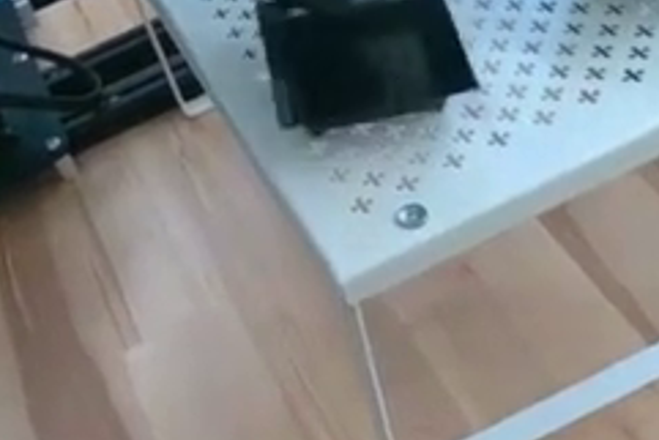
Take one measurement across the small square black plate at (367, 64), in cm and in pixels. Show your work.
Physical size ≈ 6.1 cm
Edges: (271, 74), (455, 32)
Apparent size = √((455 - 271)² + (74 - 32)²) = 189 px
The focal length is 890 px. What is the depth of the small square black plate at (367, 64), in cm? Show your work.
Depth = focal length × physical size / apparent size = 890 × 6.1 / 189 = 28.7 cm
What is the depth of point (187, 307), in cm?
47.5
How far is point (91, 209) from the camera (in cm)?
53.9
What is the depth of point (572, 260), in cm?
43.2
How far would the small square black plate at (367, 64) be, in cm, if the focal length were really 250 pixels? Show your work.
Depth = focal length × physical size / apparent size = 250 × 6.1 / 189 = 8.1 cm
